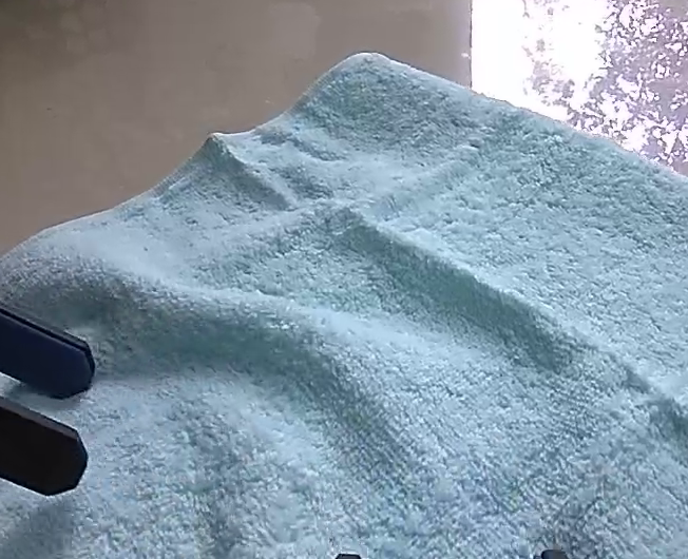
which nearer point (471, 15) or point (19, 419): point (19, 419)
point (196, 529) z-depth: 0.178 metres
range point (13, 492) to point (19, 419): 0.037 metres
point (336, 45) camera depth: 0.450 metres
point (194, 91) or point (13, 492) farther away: point (194, 91)
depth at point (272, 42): 0.465 metres
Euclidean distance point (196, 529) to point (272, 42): 0.351 metres
